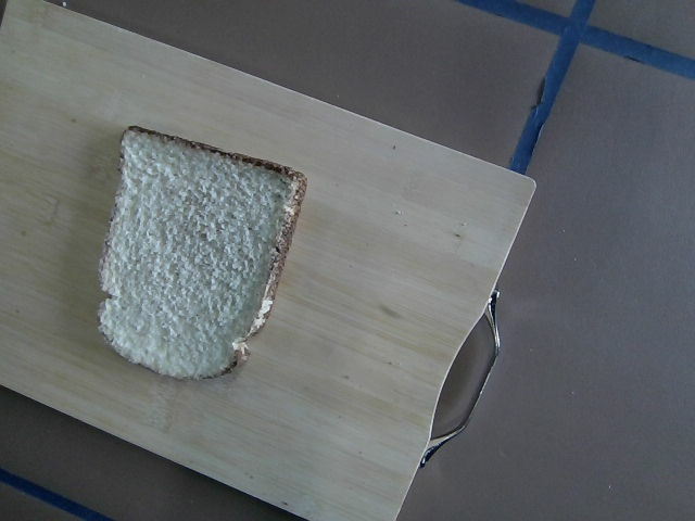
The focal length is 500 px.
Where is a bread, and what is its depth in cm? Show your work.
Pixel: (203, 219)
Endpoints: (157, 371), (217, 149)
Size in the image = √((217 − 157)² + (371 − 149)²) = 230 px
Physical size ≈ 14.6 cm
Depth = focal length × physical size ÷ size in the image = 500 × 14.6 ÷ 230 = 31.7 cm
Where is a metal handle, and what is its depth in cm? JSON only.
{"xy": [436, 444], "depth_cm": 31.5}
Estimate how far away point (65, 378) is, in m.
0.330
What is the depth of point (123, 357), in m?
0.324
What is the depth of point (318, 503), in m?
0.318
